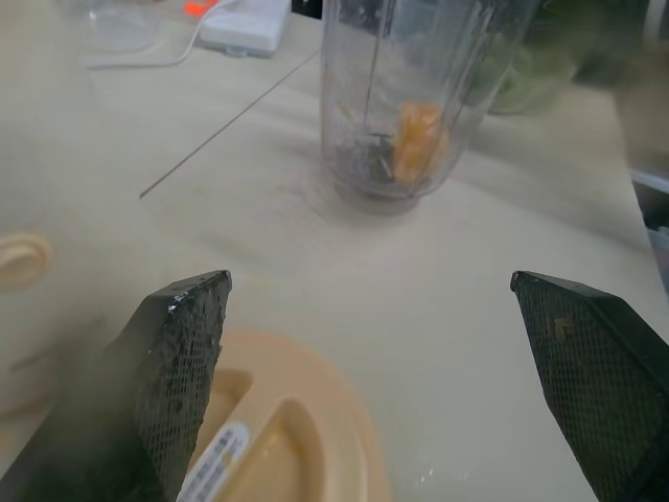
**Is the point at (182, 317) nearer than 3 cm to the camera or not? Reply YES or NO.**
NO

**The point at (29, 408): how much farther than the point at (195, 344) in centimetres?**
~10 cm

**If I drew a straight line from the point at (195, 344) to the point at (134, 41), how long would it be in centimetres?**
~49 cm

**Camera-to-point at (175, 154) range in centimetres?**
~33 cm

**is the point at (134, 41) further away than 69 cm from cam
Reply YES or NO.**
NO

**Which is at less depth: the point at (199, 258) or the point at (191, 167)?**
the point at (199, 258)

